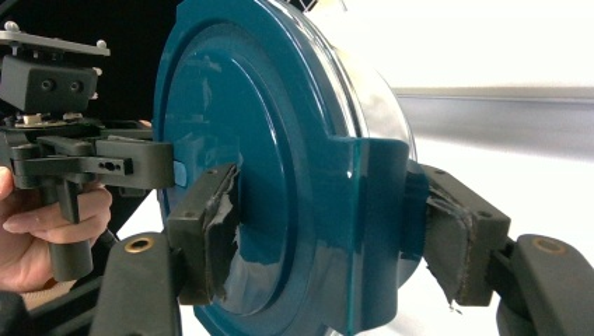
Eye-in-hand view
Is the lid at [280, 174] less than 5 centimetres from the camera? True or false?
false
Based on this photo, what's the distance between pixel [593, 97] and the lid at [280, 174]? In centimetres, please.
around 22.3 centimetres
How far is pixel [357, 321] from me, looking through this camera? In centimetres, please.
around 6.8 centimetres
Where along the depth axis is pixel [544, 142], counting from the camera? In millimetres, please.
around 196 millimetres
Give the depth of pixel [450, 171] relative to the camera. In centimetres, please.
around 22.2 centimetres
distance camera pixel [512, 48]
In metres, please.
around 0.238 metres
